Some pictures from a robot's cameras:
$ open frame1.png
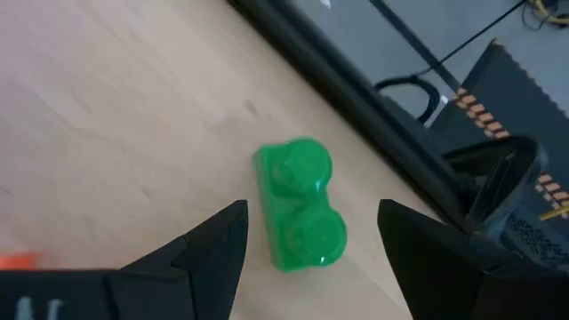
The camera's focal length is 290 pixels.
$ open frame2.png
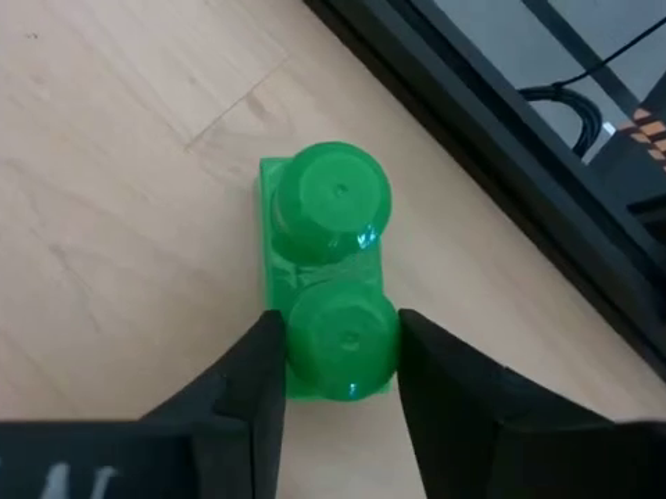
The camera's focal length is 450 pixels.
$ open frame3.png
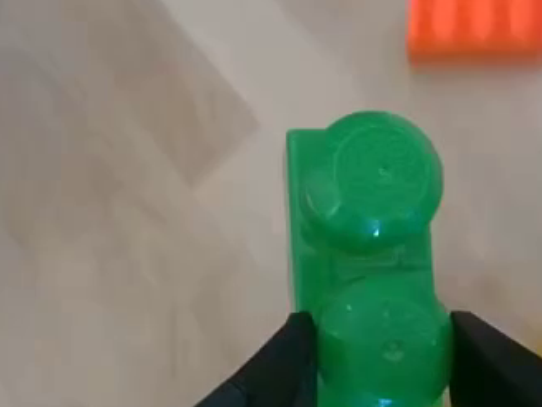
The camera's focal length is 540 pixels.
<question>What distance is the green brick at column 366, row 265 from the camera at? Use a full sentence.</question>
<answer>The distance from the camera to the green brick at column 366, row 265 is 10.2 centimeters.</answer>
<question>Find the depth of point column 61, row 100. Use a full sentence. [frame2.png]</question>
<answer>From where the picture was taken, point column 61, row 100 is about 10.7 centimeters away.</answer>
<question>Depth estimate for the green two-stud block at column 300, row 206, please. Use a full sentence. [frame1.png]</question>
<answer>From the look of it, the green two-stud block at column 300, row 206 is 12.3 centimeters from the camera.</answer>
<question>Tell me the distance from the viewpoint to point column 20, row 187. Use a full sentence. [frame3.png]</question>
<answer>The photo places point column 20, row 187 at a depth of 29.5 centimeters.</answer>
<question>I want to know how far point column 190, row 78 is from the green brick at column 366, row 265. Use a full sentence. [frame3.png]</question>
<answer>The segment joining point column 190, row 78 and the green brick at column 366, row 265 has a length of 19.9 centimeters.</answer>
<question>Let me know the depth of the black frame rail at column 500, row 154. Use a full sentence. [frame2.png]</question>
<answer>The z-distance from the camera to the black frame rail at column 500, row 154 is 13.1 centimeters.</answer>
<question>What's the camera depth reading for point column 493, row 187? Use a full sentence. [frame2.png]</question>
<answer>The z-distance from the camera to point column 493, row 187 is 13.7 centimeters.</answer>
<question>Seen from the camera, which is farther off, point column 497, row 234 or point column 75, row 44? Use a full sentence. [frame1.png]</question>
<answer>Of point column 497, row 234 and point column 75, row 44, the one with the larger depth is point column 497, row 234.</answer>
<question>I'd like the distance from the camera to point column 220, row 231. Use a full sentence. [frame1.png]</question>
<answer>Relative to the camera, point column 220, row 231 sits at a depth of 7.7 centimeters.</answer>
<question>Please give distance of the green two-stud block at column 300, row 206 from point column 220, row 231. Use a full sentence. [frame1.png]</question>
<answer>The estimated distance from point column 220, row 231 to the green two-stud block at column 300, row 206 is 5.2 centimeters.</answer>
